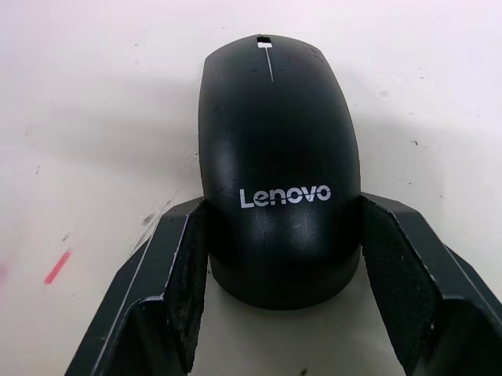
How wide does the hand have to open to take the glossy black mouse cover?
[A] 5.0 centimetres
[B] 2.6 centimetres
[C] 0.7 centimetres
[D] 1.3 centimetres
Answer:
[A]
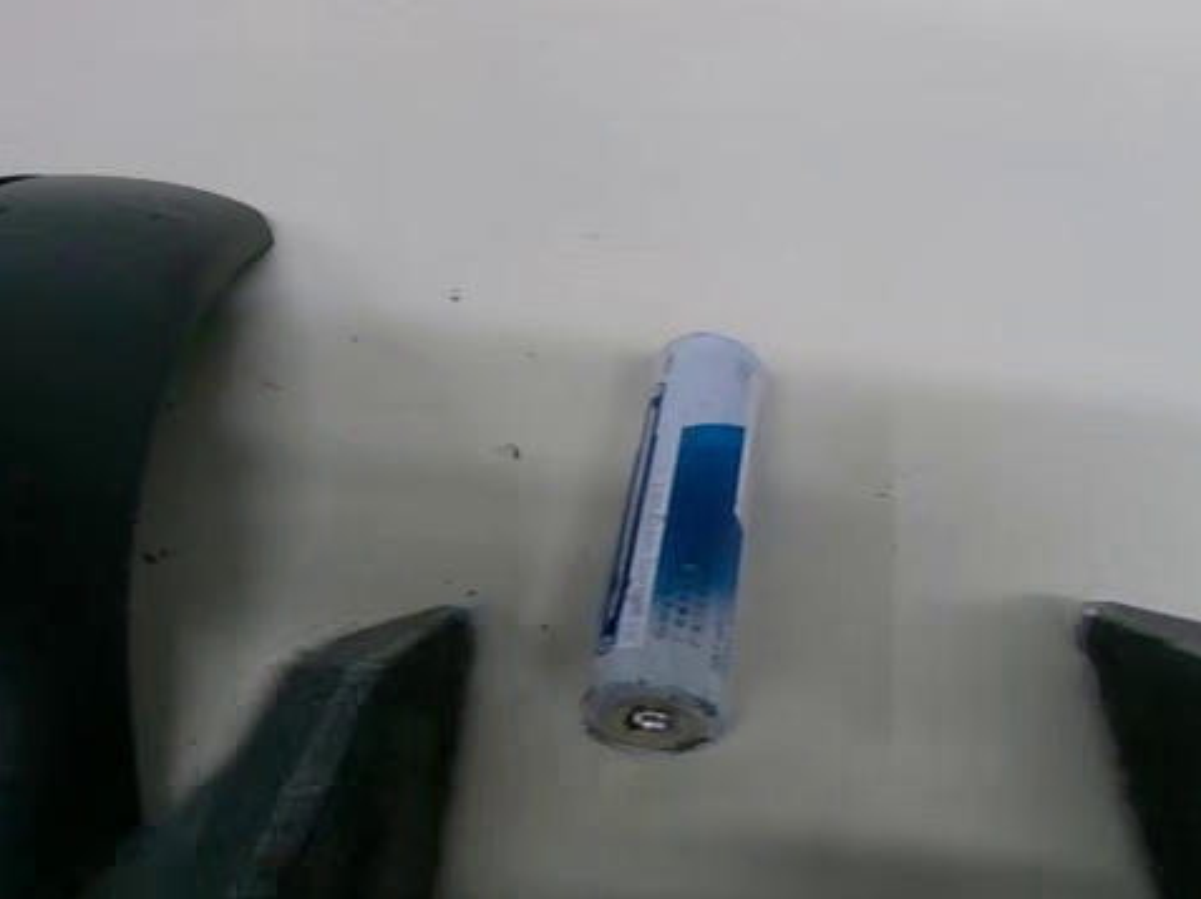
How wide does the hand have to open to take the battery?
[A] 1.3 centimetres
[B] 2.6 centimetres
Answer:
[A]
